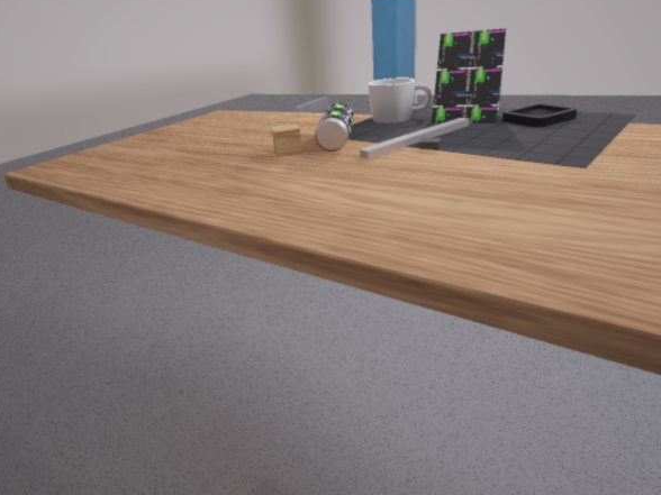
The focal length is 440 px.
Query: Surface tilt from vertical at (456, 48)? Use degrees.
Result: 25
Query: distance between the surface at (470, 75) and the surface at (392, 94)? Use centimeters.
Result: 14
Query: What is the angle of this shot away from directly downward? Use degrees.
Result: 62
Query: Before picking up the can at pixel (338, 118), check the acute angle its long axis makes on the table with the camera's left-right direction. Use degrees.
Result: 83
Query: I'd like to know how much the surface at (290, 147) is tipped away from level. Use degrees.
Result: 90
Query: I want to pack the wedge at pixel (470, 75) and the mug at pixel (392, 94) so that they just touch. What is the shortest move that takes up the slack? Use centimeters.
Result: 1
